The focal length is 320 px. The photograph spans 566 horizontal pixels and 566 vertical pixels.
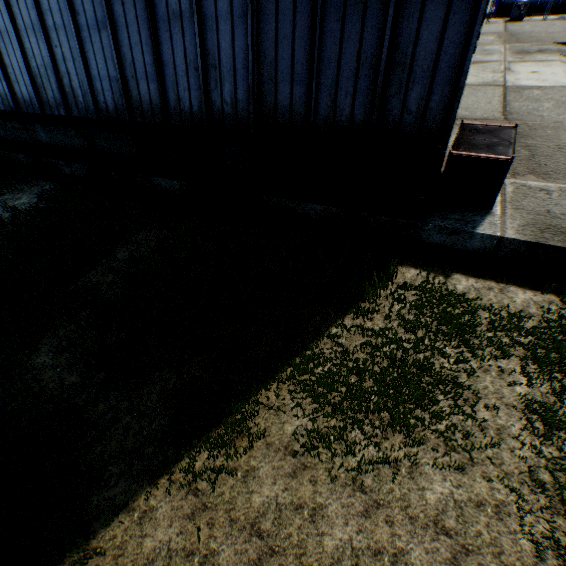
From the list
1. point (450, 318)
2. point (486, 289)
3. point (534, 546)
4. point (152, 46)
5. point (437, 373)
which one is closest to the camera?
point (534, 546)

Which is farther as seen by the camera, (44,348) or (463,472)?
(44,348)

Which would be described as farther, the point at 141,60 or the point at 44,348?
the point at 141,60

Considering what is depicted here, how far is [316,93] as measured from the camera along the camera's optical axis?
6.91m

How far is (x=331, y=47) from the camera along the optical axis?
251 inches

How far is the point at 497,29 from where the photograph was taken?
22980mm

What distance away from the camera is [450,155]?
7.01 meters

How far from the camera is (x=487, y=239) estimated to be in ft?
22.5

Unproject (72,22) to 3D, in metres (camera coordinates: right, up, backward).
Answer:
(-5.87, 7.26, -8.54)

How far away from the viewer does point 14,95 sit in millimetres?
11145

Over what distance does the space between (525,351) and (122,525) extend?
6.63 metres

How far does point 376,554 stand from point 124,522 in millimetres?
3161

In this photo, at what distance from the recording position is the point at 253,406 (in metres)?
5.18

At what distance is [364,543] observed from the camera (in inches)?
154

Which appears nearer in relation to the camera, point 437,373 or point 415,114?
point 437,373

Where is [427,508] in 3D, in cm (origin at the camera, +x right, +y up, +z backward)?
(179, -280, -412)

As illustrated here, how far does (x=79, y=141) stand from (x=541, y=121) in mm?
15785

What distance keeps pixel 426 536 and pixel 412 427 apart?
4.15ft

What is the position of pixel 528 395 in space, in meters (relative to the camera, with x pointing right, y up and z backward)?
(3.61, -1.65, -4.89)

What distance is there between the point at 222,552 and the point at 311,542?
108 centimetres

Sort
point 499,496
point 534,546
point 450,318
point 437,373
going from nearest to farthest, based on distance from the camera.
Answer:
1. point 534,546
2. point 499,496
3. point 437,373
4. point 450,318

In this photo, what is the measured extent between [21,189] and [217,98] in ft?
30.3

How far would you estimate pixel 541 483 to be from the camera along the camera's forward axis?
164 inches
